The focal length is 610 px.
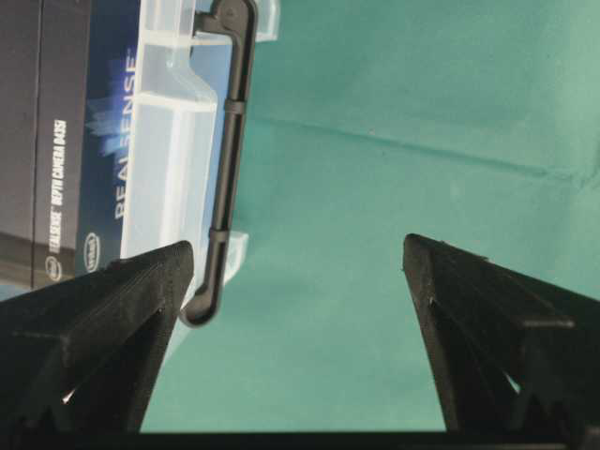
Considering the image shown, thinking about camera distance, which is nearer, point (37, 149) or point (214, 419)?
point (37, 149)

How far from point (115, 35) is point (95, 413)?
196 millimetres

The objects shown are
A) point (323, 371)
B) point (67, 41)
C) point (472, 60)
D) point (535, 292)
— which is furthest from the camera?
point (323, 371)

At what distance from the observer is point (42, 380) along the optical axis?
0.291 ft

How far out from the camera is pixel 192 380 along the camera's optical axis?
0.427 meters

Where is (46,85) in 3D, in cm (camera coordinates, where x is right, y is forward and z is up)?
(-10.6, 25.8, 6.2)

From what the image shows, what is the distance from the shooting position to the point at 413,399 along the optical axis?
15.70 inches

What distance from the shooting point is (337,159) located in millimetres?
368

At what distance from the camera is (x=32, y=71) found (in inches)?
10.13

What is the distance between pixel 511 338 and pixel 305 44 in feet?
0.945

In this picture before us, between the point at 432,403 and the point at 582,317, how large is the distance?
1.057 ft

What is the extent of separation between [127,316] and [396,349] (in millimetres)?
294

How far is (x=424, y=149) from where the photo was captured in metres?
0.357

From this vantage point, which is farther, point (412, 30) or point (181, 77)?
point (412, 30)

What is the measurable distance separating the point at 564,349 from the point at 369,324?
31.1cm

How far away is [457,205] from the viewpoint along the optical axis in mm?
361

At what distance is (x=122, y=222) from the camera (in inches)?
12.22

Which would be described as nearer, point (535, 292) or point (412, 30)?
point (535, 292)

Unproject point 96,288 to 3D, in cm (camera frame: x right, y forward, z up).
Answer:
(-3.7, 11.2, -1.0)

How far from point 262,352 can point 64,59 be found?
0.232 meters

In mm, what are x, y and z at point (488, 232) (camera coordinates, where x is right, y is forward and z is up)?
(114, 362, 0)

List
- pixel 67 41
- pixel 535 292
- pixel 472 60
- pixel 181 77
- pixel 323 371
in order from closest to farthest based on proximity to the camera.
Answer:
pixel 535 292 < pixel 181 77 < pixel 67 41 < pixel 472 60 < pixel 323 371

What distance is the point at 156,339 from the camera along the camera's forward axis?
138 millimetres
